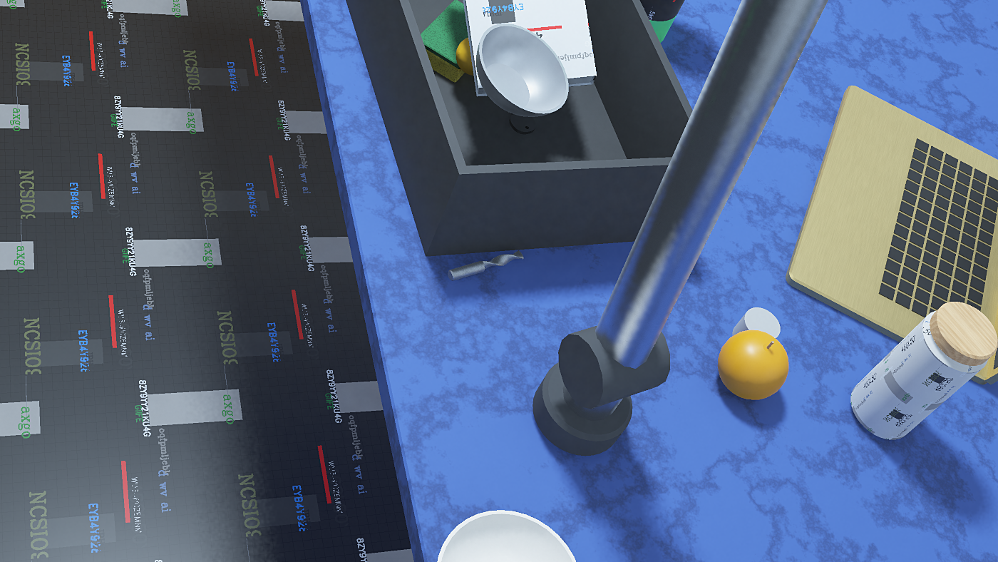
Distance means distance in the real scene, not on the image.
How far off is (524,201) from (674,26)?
1.454 ft

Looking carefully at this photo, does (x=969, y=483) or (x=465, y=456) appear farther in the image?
(x=969, y=483)

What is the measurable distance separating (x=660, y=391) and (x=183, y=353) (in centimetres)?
112.1

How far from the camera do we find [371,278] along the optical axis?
1.101 m

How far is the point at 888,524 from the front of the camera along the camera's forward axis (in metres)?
1.110

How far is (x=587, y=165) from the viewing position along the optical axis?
3.581 ft

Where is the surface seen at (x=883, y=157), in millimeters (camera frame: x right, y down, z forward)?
(437, -140, 1391)

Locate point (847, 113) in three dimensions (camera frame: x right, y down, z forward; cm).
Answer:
(40.3, -19.4, 141.8)

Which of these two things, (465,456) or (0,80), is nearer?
(465,456)

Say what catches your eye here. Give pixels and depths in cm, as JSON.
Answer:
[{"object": "jar", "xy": [924, 370], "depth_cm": 108.0}, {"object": "laptop", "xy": [899, 222], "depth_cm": 133.3}]

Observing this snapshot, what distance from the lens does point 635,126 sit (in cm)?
126.0

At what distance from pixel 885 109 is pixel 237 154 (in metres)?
1.272

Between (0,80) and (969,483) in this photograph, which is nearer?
(969,483)

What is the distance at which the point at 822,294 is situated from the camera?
123.9 cm

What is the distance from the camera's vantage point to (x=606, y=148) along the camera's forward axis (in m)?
1.281

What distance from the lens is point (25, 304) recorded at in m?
1.988

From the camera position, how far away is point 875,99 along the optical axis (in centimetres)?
144.9

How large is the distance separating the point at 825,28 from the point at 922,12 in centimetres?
17.5
